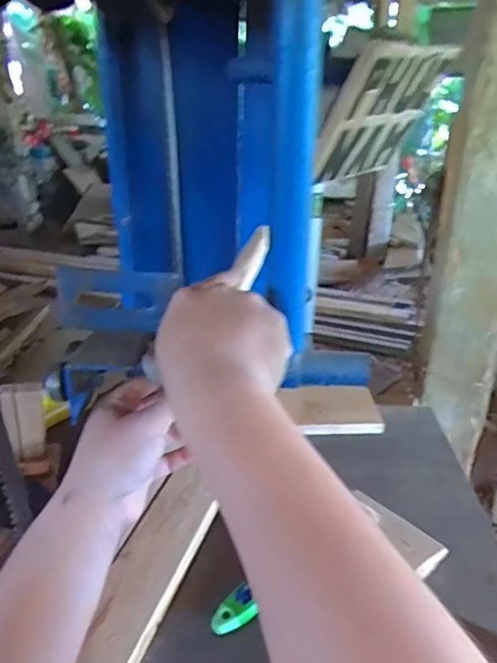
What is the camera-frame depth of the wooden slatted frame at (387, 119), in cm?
54.3
